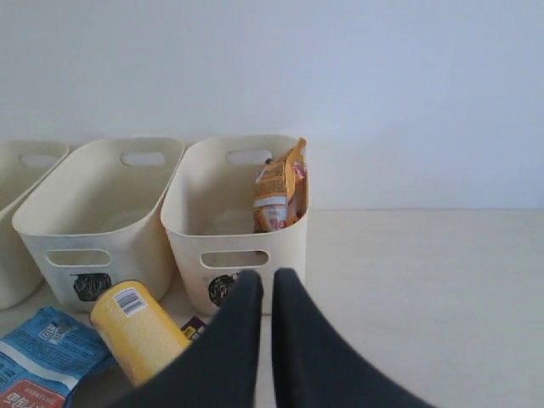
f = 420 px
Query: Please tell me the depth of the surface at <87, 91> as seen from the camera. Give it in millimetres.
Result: Approximately 636 millimetres.
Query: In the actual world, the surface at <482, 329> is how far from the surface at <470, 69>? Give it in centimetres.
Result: Approximately 32.9 centimetres.
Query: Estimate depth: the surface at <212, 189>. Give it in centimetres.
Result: Approximately 69.3 centimetres.
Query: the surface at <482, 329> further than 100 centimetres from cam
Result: No.
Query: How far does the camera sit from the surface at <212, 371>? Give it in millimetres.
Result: Approximately 68 millimetres.
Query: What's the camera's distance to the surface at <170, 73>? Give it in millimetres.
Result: Approximately 605 millimetres.
